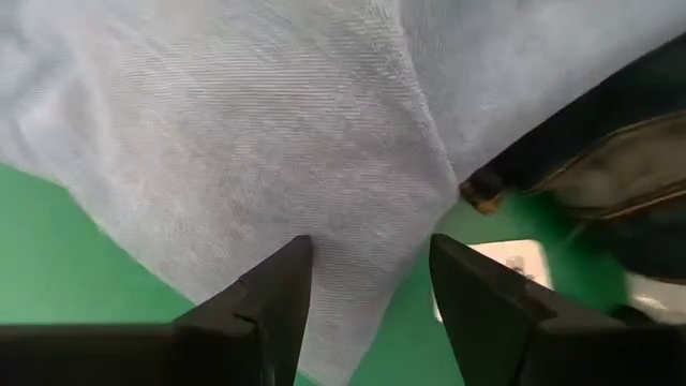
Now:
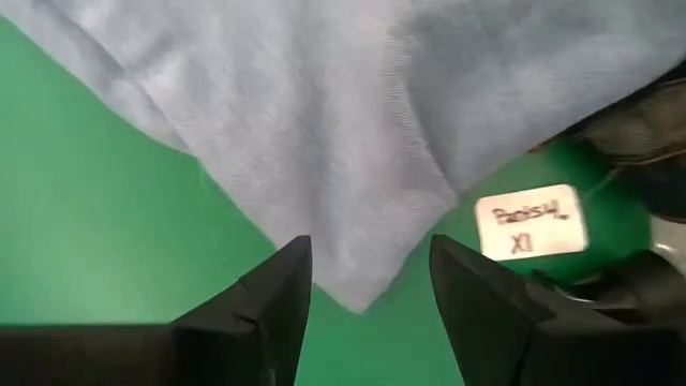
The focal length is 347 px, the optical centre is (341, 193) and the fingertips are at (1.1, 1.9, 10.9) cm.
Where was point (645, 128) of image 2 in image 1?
[608, 179]
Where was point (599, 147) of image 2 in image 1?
[564, 199]
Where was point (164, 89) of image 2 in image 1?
[39, 122]
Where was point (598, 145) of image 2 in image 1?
[563, 197]
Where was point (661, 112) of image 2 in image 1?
[623, 161]
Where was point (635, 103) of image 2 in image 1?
[594, 150]
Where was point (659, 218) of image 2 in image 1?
[635, 274]
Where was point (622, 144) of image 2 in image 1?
[586, 196]
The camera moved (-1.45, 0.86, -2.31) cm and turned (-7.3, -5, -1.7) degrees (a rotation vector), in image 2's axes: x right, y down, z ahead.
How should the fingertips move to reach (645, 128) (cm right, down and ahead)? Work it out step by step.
Match in image 1: (608, 179)
Lens distortion: small
Without the rotation = (608, 179) rotated by (7.3, 5, 1.7) degrees = (665, 141)
Disparity in x = 665 - 645 = 20 px
Pixels from centre = 665 - 341 = 324 px
Depth = (focal length * move right - pixels from centre * move ahead) / disparity = (347 * (-1.45) - 324 * (-2.31)) / 20 = (-503.15 - (-748.44)) / 20 = 245.29 / 20 = 12.3 cm
Right of the camera: about 11.0 cm
Down from the camera: about -2.3 cm
From the fingertips = (right, down, depth) - fingertips = (11.0, -2.3, 12.3) - (1.1, 1.9, 10.9) = (9.9, -4.2, 1.4) cm
Would closing now pinch that exact spot? no
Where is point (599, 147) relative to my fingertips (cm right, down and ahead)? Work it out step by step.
Match in image 1: (564, 199)
Lens distortion: small
Without the rotation = (564, 199) rotated by (7.3, 5, 1.7) degrees = (611, 161)
Disparity in y = 161 - 147 = 14 px
Pixels from centre = 161 - 193 = -32 px
Depth = (focal length * move down - pixels from centre * move ahead) / disparity = (347 * 0.86 - (-32) * (-2.31)) / 14 = (298.42 - 73.92) / 14 = 224.5 / 14 = 16.0 cm
Right of the camera: about 12.1 cm
Down from the camera: about -2.1 cm
From the fingertips = (right, down, depth) - fingertips = (12.1, -2.1, 16.0) - (1.1, 1.9, 10.9) = (11.0, -4.0, 5.1) cm
Would closing now pinch that exact spot? no
